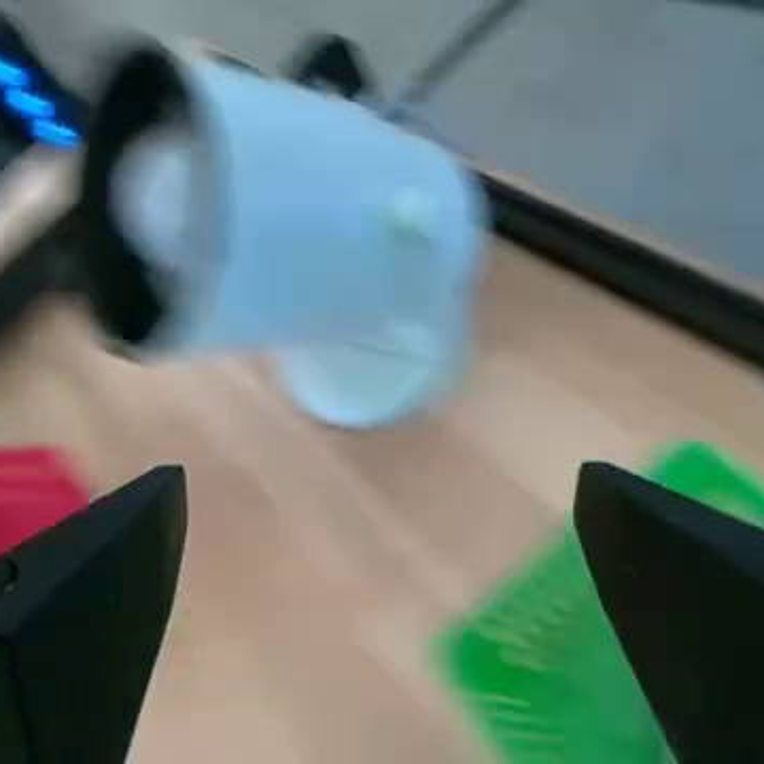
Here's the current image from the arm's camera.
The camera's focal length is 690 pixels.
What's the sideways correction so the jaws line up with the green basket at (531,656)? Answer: Right by 63 mm
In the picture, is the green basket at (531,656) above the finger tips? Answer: No
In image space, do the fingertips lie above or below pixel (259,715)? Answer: Above
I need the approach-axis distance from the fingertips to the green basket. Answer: 98 mm
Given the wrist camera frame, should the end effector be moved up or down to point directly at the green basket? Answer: Down
